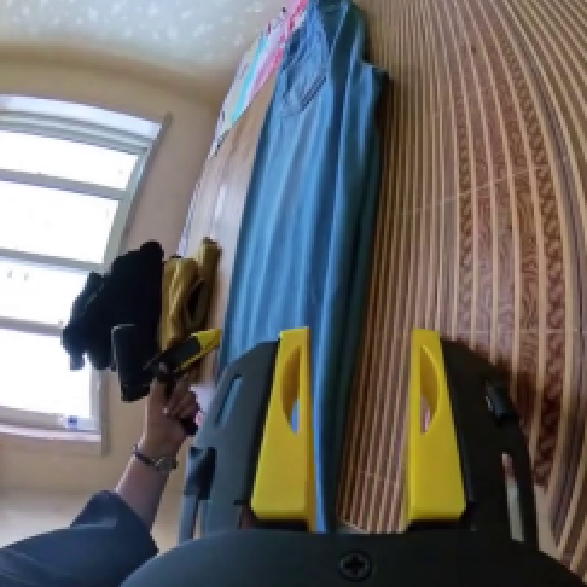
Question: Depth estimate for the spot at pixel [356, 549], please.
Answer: 3.9 centimetres

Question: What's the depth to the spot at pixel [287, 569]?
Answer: 3.8 centimetres

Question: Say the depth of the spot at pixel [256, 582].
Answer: 3.6 centimetres

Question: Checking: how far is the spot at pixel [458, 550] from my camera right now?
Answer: 3.4 centimetres

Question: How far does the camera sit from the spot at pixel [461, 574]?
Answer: 3.0 centimetres

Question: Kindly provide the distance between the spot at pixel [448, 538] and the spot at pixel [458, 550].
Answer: 0.3 centimetres

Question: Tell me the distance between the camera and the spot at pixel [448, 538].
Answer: 3.7 centimetres

